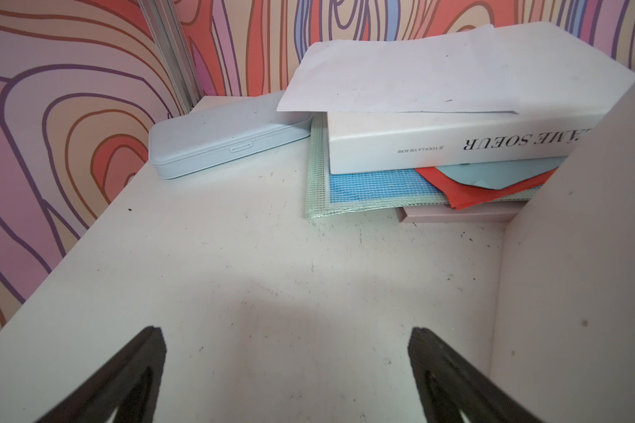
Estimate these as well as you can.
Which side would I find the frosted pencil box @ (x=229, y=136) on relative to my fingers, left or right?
The answer is left.

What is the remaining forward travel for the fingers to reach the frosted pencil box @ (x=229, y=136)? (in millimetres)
Estimated 218 millimetres.

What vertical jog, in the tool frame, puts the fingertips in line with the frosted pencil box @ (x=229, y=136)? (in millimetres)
The gripper should go 32 millimetres up.

